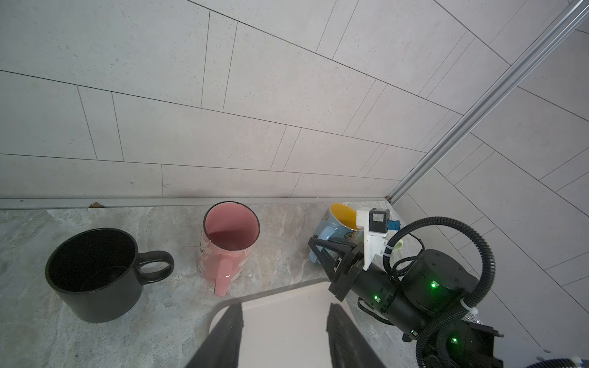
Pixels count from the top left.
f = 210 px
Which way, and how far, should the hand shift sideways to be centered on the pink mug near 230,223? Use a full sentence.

The lateral move that lines the hand up with the pink mug near 230,223 is 3.8 in left.

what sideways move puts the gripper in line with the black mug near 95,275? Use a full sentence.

The lateral move that lines the hand up with the black mug near 95,275 is 10.8 in left.

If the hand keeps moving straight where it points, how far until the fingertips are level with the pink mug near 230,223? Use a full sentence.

For the fingertips to be even with the pink mug near 230,223, the arm must advance 9.2 in.

